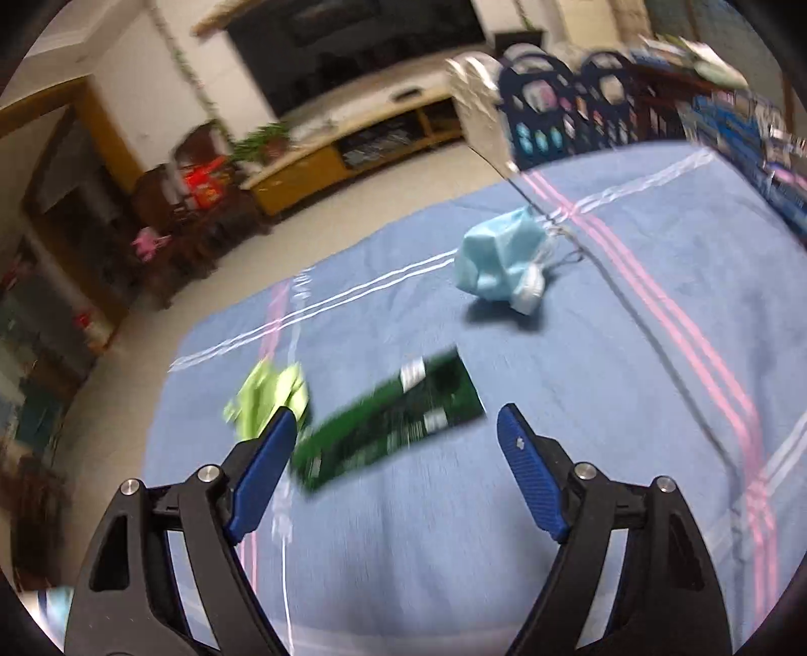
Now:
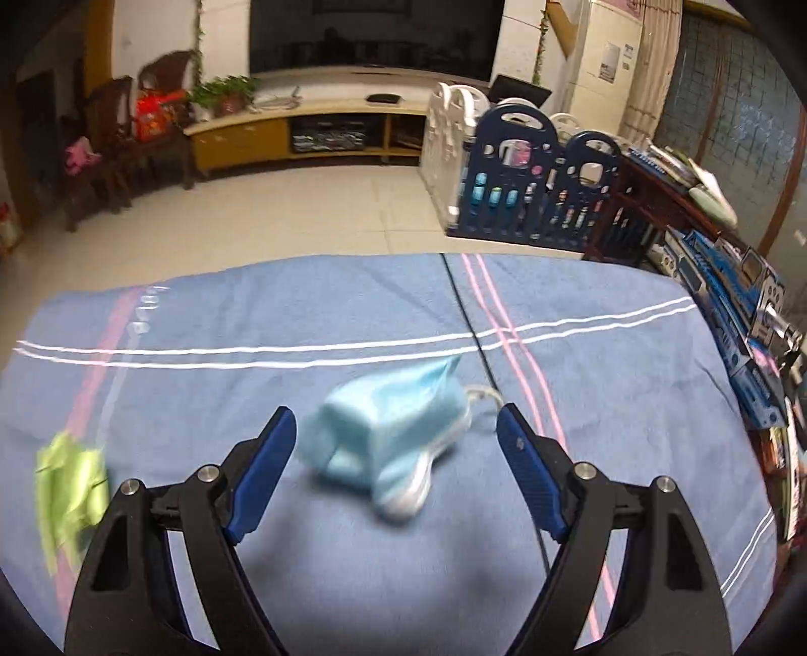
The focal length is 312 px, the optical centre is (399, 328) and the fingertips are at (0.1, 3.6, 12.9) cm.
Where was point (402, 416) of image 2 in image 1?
[508, 230]
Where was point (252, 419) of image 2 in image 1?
[416, 304]
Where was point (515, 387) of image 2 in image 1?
[585, 235]
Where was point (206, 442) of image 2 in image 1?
[386, 329]
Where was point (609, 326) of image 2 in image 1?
[644, 187]
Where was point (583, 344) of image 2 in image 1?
[626, 201]
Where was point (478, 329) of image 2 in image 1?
[548, 212]
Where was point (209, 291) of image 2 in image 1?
[351, 255]
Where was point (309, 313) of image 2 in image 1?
[432, 237]
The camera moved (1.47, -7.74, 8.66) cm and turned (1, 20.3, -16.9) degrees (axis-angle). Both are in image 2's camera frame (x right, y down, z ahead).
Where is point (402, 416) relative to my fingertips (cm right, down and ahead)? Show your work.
In image 1: (508, 230)
Lens distortion: small
Corrected for the turn = (508, 230) rotated by (-1, -20.3, 16.9) degrees = (415, 260)
Disparity in y = 260 - 416 = -156 px
Pixels from centre = 260 - 328 = -68 px
Depth = (focal length * move down - pixels from centre * move ahead) / disparity = (312 * (-7.74) - (-68) * 8.66) / (-156) = (-2414.88 - (-588.88)) / (-156) = -1826 / (-156) = 11.7 cm
Right of the camera = (x - centre x) * depth / focal length = (402 - 399) * 11.7 / 312 = 0.1 cm
Down from the camera = (y - centre y) * depth / focal length = (416 - 328) * 11.7 / 312 = 3.3 cm
Offset = (right, down, depth) - fingertips = (0.1, 3.3, 11.7) - (0.1, 3.6, 12.9) = (0.0, -0.3, -1.2) cm
Between the fingers? yes
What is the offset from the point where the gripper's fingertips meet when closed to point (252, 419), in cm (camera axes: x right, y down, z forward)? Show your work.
In image 1: (416, 304)
Lens distortion: too large to triangulate
Depth ~ 16.1 cm
Right of the camera ~ -8.6 cm
Down from the camera ~ 5.3 cm
Offset = (right, down, depth) - fingertips = (-8.6, 5.3, 16.1) - (0.1, 3.6, 12.9) = (-8.7, 1.7, 3.2) cm
Between the fingers? no
